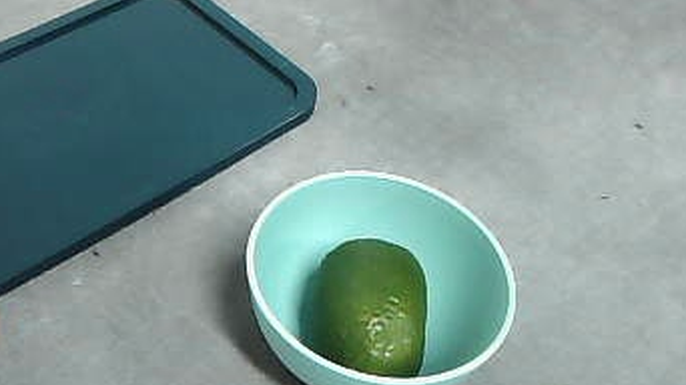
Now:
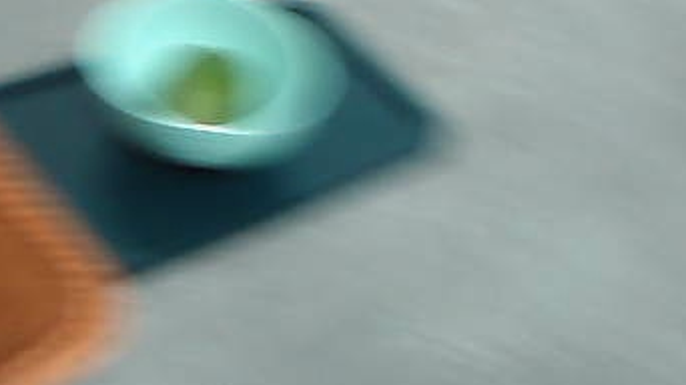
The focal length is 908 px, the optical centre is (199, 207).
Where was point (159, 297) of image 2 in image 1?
[55, 300]
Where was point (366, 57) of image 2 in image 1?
[239, 29]
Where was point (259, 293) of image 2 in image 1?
[157, 281]
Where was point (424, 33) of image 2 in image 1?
out of view
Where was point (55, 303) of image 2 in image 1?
out of view
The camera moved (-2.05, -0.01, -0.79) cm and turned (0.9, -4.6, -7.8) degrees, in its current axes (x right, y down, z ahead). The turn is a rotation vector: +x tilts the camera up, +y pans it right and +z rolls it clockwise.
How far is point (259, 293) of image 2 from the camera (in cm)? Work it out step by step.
In image 1: (157, 281)
Lens distortion: small
Without the rotation = (157, 281) rotated by (-0.9, 4.6, 7.8) degrees = (219, 294)
Shift in x = 219 - 259 = -40 px
Pixels from centre = 219 - 199 = 20 px
Depth = (focal length · move right - pixels from centre · move ahead) / shift = (908 · (-2.05) - 20 · (-0.79)) / (-40) = (-1861.4 - (-15.8)) / (-40) = -1845.6 / (-40) = 46.1 cm
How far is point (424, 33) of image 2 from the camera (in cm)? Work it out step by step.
In image 1: out of view, so can't triangulate
Estimated depth ≈ 63.3 cm
